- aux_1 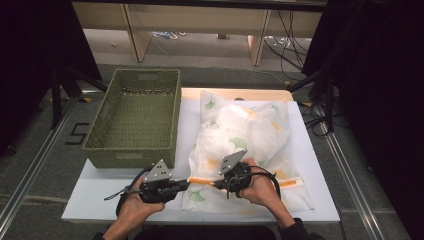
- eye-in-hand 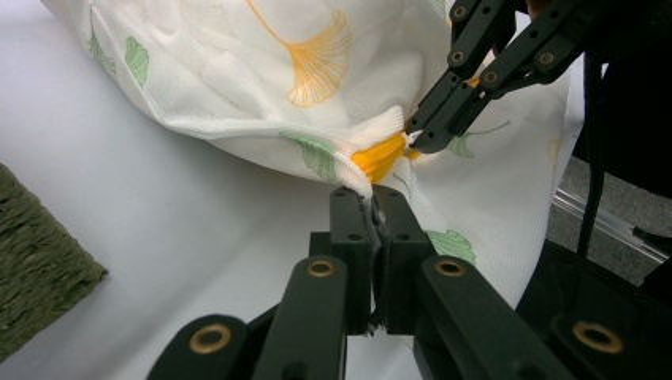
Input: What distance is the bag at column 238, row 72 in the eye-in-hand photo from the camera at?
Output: 15.1 cm.
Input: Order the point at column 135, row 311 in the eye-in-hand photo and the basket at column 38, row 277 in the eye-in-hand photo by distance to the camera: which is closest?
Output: The basket at column 38, row 277 in the eye-in-hand photo.
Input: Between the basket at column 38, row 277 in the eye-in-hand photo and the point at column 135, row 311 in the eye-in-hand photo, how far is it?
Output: 4.0 cm.
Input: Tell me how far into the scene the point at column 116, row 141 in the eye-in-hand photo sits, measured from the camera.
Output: 21.0 cm.
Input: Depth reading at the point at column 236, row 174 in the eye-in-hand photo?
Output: 21.1 cm.
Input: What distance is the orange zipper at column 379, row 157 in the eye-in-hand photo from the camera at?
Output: 14.1 cm.
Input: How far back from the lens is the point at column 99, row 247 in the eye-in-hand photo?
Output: 17.0 cm.
